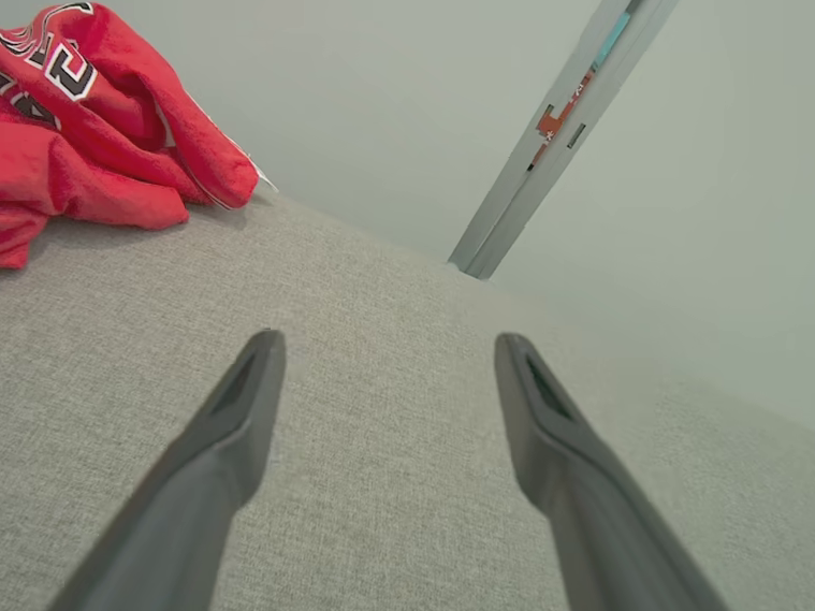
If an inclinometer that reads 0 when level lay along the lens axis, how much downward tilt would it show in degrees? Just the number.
33

